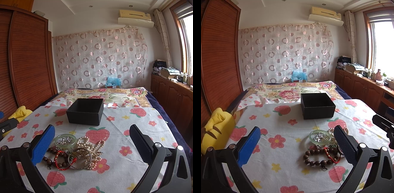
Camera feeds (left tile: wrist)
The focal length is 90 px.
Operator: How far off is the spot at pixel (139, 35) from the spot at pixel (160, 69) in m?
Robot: 0.94m
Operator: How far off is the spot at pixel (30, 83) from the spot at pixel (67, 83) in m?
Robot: 1.46m
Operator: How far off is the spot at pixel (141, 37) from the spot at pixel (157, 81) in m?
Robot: 1.12m
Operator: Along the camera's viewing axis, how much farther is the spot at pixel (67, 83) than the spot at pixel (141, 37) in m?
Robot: 0.69m
